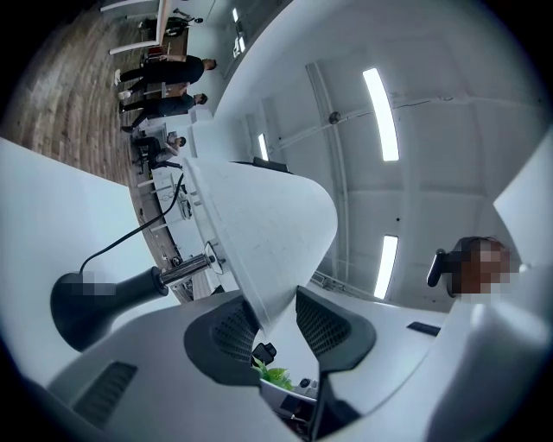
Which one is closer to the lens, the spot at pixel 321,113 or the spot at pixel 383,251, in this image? the spot at pixel 383,251
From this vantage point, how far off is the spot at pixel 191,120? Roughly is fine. 2.9 meters
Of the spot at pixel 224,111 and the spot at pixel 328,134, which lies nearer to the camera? the spot at pixel 328,134
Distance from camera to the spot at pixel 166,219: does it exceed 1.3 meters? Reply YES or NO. YES
